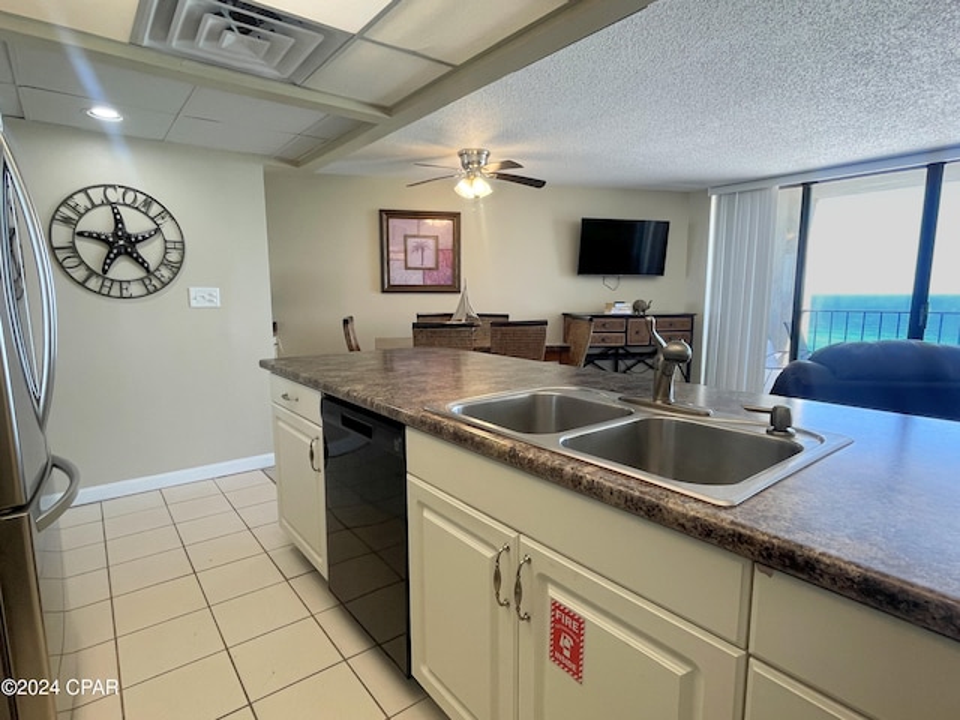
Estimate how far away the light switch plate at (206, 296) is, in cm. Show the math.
Edges: (188, 297), (220, 297)
Physical size ≈ 20.8 cm
Apparent size = 220 - 188 = 32 px
Focal length ≈ 500 px
Depth = focal length × physical size / apparent size = 500 × 20.8 / 32 = 325.0 cm
